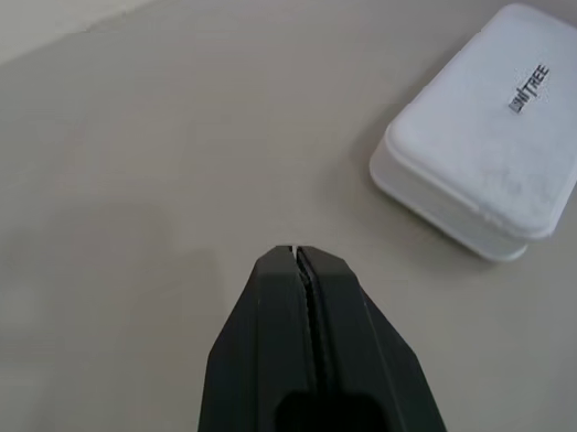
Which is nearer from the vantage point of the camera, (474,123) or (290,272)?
(290,272)

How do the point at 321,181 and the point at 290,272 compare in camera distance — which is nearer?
the point at 290,272

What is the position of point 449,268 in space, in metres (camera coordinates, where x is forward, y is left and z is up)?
(0.164, -0.060, -0.020)

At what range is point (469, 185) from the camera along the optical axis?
15.9 centimetres

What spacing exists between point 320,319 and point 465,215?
117mm

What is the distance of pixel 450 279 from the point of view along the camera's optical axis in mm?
162

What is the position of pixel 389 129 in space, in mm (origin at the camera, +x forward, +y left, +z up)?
(176, -40, 34)

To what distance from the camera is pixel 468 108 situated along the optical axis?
17.9 cm

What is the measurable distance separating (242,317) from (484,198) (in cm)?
12.0

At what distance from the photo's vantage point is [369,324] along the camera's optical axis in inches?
2.61

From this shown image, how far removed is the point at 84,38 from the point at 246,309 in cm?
20.4

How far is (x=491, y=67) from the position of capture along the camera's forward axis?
0.642 feet

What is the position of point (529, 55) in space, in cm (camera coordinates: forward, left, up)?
(20.5, -11.0, 7.4)

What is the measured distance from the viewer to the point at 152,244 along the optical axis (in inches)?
6.20

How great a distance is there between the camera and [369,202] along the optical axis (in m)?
0.176

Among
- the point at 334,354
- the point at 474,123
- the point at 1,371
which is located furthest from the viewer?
the point at 474,123

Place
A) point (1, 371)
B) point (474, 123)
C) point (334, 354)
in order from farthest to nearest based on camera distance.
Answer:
point (474, 123), point (1, 371), point (334, 354)

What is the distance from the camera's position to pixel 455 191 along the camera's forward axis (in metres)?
0.161

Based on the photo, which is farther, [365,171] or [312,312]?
[365,171]

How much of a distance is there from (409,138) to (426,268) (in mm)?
50

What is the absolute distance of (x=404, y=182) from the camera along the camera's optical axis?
0.175 m

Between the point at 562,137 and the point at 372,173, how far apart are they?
0.076 metres

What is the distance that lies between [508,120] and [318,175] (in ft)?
0.257
